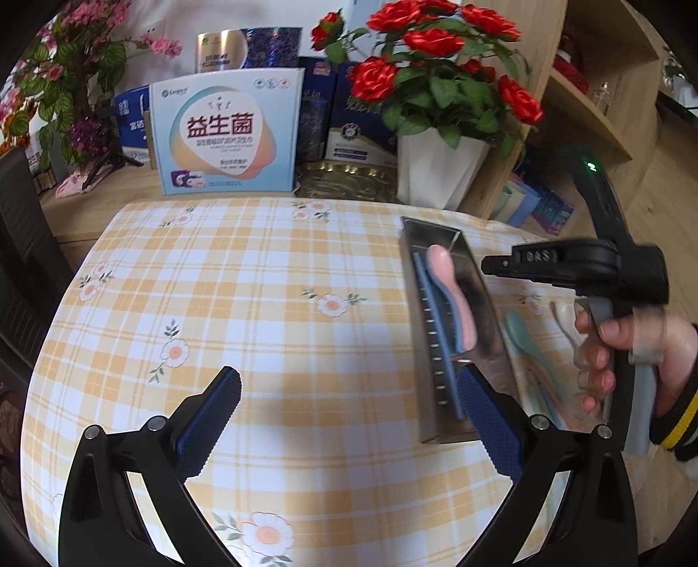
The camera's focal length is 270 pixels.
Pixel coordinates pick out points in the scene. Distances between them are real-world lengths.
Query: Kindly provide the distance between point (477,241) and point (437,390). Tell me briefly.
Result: It's about 0.318 m.
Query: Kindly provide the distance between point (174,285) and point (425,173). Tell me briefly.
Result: It's about 0.407 m.
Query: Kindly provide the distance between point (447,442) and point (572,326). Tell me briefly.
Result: It's about 0.350 m.
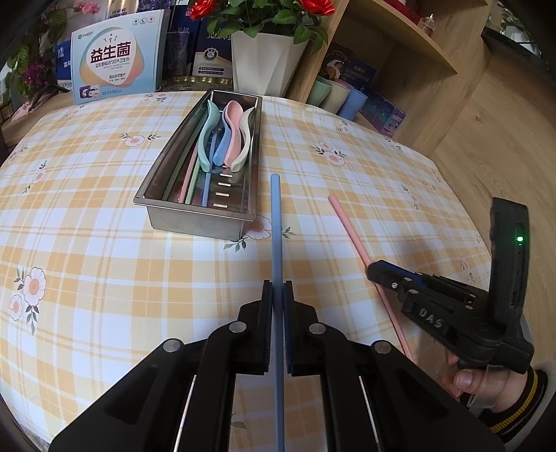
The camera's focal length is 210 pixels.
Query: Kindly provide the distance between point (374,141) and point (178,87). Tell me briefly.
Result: It's about 0.538 m.
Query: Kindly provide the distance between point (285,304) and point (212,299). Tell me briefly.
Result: It's about 0.074 m.
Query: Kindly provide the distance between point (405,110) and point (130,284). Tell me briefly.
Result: It's about 0.844 m.
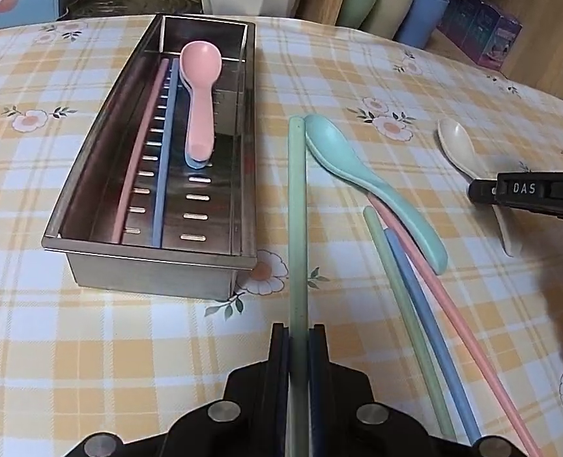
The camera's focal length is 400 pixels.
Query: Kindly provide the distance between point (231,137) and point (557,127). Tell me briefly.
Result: It's about 0.513 m.
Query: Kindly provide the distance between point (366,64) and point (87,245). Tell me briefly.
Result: It's about 0.387 m.
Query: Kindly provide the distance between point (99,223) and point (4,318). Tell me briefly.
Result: It's about 0.077 m.
